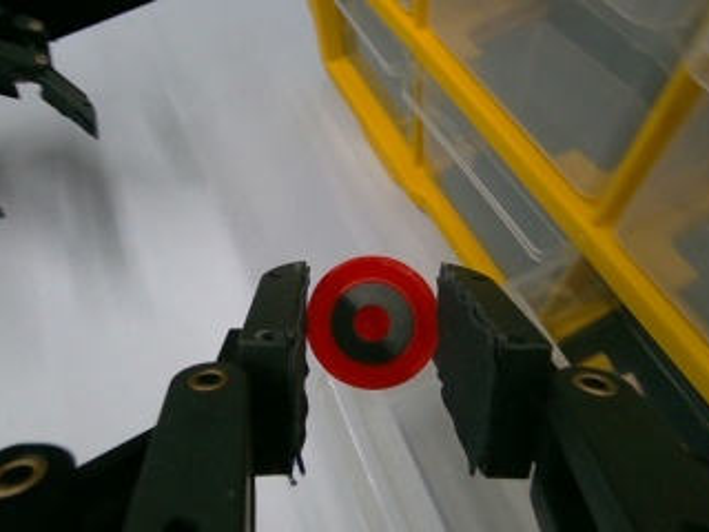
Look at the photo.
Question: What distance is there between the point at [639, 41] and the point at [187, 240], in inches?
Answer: 11

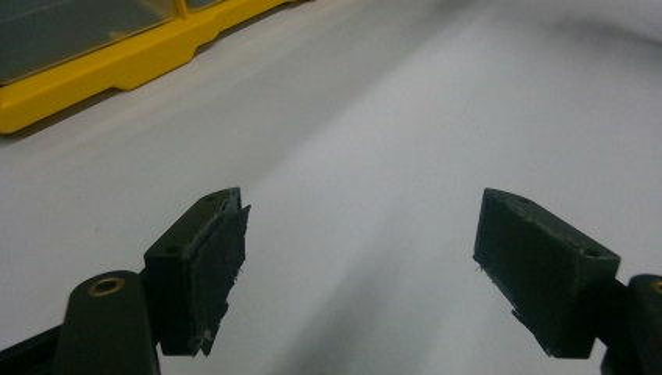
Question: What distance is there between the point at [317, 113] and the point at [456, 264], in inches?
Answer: 5

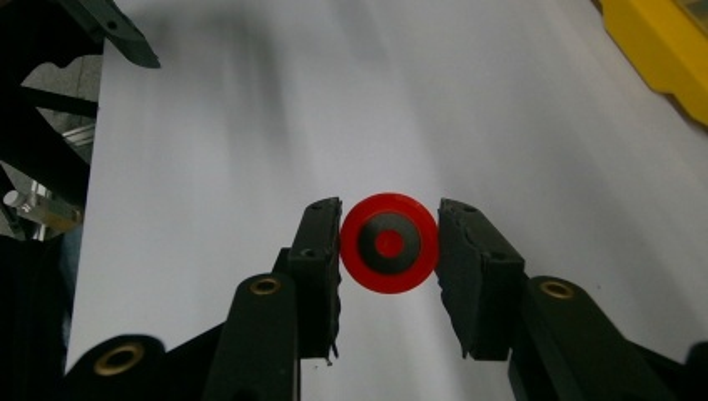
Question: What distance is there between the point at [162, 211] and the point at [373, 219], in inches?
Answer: 7

